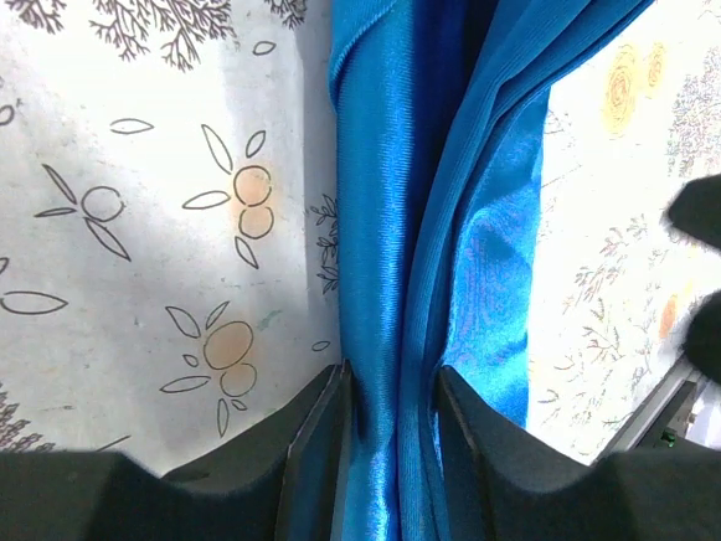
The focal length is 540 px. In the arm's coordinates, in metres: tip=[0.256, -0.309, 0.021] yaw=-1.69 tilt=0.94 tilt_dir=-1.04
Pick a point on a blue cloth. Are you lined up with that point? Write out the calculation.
Blue cloth: at (447, 67)
Spot straight below the gripper: (389, 370)
Offset right in the picture ≈ 0.014 m
Offset up in the picture ≈ 0.078 m
Picture right, in the arm's axes = (cos(yaw), sin(yaw)) = (cos(-1.69), sin(-1.69)) = (-0.119, -0.993)
Picture up, in the arm's axes = (-sin(yaw), cos(yaw)) = (0.993, -0.119)
Move = offset right · picture right + offset up · picture up = 0.014 · (-0.119, -0.993) + 0.078 · (0.993, -0.119) = (0.076, -0.023) m
Goal = tip + move = (0.256, -0.309) + (0.076, -0.023) = (0.332, -0.332) m
Length of the move = √(0.076² + (-0.023)²) = 0.079 m
Lined up (within 0.02 m)? 0.079 ≥ 0.02, so no
